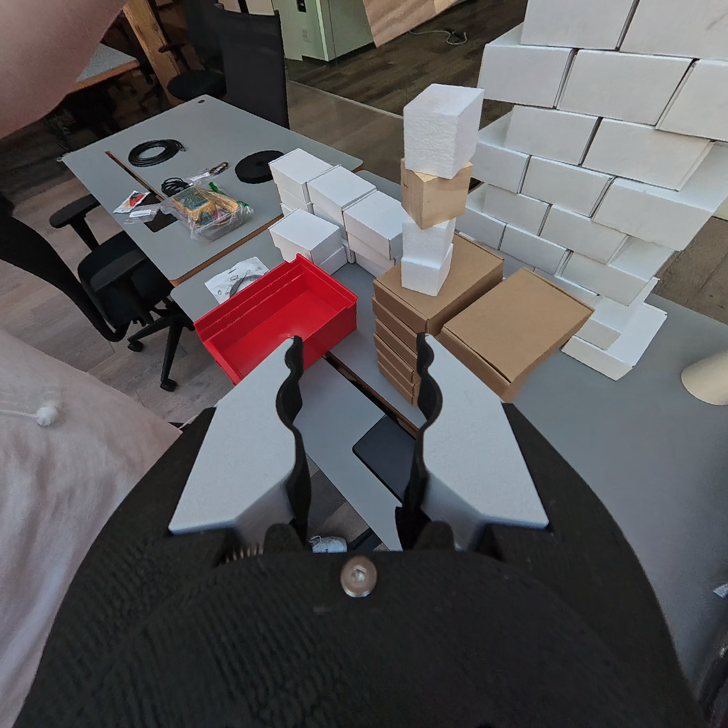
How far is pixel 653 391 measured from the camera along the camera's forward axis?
0.555 metres

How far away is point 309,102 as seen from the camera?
3.290 meters

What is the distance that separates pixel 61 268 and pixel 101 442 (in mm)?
1330

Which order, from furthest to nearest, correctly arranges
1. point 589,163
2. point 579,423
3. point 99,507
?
point 579,423
point 589,163
point 99,507

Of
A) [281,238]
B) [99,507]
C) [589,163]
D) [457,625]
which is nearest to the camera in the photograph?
[457,625]

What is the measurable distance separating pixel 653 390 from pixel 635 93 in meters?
0.476

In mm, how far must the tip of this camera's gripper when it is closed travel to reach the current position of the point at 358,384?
521

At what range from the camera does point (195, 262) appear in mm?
880

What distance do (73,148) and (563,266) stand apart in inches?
142.18

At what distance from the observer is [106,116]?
3.061 meters

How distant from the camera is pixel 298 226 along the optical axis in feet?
2.491

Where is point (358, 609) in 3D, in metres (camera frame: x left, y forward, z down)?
(0.001, 0.047, 0.037)

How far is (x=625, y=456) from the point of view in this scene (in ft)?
1.660

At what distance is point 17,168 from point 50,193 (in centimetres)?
97.2

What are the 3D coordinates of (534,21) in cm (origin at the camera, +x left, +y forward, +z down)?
(-18.7, 33.7, -37.7)

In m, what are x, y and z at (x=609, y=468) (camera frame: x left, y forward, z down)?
(-0.402, 0.500, 0.171)

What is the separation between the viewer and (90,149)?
4.556 ft

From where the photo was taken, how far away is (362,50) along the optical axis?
154.64 inches

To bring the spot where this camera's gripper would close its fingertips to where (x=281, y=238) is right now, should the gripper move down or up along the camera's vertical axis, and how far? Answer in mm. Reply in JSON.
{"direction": "up", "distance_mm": 298}

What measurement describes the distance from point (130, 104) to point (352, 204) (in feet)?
16.954

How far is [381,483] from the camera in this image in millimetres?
529

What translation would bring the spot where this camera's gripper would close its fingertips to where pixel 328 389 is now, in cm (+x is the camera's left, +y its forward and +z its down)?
(7.1, 48.3, 6.6)

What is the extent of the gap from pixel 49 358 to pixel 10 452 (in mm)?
118

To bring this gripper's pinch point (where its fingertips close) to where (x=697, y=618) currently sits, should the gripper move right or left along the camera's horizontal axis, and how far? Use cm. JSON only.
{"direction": "right", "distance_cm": 43.6}

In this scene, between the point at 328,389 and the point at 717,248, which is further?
the point at 717,248

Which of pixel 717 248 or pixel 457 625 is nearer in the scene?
pixel 457 625

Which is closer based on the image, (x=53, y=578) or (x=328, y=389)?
(x=53, y=578)
